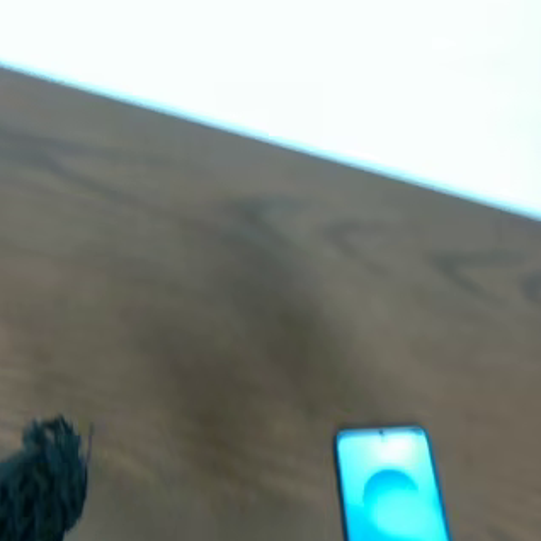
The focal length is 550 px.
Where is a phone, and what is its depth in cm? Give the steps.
Pixel: (388, 489)
Edge pixels: (343, 513), (441, 501)
Apparent size = √((441 − 343)² + (513 − 501)²) = 99 px
Real size ≈ 7.3 cm
Distance = focal length × real size / apparent size = 550 × 7.3 / 99 = 40.6 cm
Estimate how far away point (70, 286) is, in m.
0.43
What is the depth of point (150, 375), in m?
0.41
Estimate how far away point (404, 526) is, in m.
0.38
